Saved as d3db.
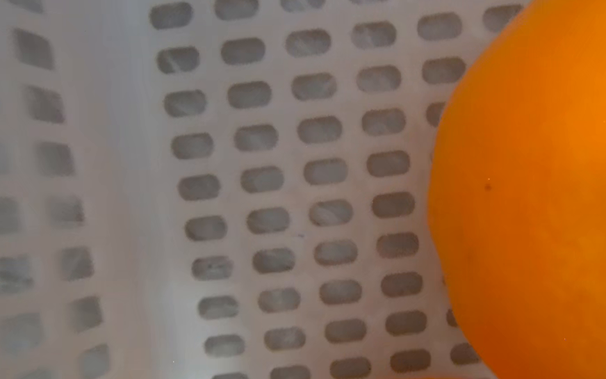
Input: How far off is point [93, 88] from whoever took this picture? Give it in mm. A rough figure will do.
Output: 120 mm
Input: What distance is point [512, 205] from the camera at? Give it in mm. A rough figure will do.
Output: 65 mm
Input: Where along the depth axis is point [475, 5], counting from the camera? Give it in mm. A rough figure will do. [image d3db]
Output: 115 mm
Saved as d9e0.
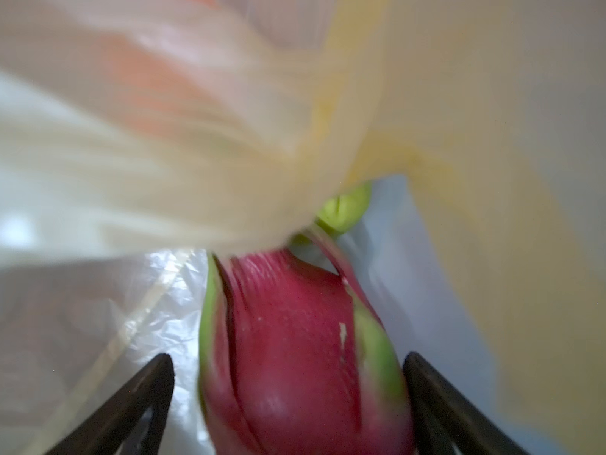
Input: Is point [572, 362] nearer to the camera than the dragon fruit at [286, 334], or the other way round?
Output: the dragon fruit at [286, 334]
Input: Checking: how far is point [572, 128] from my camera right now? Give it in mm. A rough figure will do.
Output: 231 mm
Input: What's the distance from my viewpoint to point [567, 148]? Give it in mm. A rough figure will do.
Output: 226 mm
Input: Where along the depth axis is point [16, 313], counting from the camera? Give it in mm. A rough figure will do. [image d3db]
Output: 93 mm
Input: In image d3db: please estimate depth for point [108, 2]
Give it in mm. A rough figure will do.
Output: 126 mm
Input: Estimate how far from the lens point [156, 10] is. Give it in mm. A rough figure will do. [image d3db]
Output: 128 mm
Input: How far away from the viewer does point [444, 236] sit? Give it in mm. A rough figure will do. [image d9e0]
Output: 193 mm
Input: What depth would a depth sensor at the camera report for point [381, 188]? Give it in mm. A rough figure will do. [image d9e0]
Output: 189 mm
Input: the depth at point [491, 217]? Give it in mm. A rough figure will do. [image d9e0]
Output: 202 mm
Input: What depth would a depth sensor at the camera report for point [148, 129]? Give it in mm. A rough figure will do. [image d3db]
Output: 126 mm
